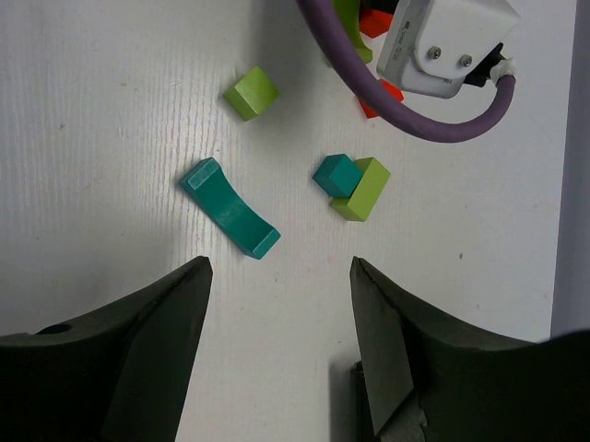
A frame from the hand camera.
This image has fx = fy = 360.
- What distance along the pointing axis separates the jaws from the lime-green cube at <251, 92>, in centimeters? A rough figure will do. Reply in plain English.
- The approach-axis offset between the TCP and the lime-green cube at <251, 92> is 14 cm.
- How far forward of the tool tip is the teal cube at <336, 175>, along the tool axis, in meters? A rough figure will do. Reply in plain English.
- The fingertips would come level with the teal cube at <336, 175> after a forward move of 0.13 m.
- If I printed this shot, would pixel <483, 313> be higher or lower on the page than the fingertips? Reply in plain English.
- Pixel <483, 313> is lower in the shot.
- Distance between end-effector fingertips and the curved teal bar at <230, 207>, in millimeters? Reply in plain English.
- Measured at the fingertips, my distance to the curved teal bar at <230, 207> is 118 mm.
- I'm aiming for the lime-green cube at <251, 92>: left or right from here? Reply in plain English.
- Relative to my fingers, the lime-green cube at <251, 92> is on my left.
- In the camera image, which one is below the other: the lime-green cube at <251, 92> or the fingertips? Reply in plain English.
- In the camera image, the fingertips are below the lime-green cube at <251, 92>.
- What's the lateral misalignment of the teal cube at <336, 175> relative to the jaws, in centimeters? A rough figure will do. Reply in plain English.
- The side offset from the fingertips to the teal cube at <336, 175> works out to 4 cm right.
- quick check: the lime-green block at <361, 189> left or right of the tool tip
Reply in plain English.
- Relative to my fingers, the lime-green block at <361, 189> is on my right.
